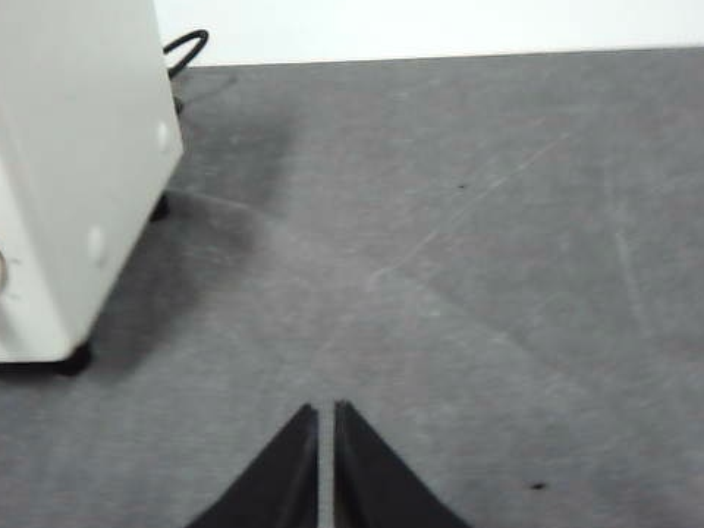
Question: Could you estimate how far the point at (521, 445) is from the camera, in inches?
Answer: 10.4 in.

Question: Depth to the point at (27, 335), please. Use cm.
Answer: 26.5 cm.

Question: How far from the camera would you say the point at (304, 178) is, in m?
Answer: 0.468 m.

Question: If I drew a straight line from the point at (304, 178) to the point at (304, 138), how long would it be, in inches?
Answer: 2.8 in.

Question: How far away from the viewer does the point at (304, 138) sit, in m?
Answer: 0.526 m.

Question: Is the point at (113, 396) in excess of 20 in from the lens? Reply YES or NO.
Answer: NO.

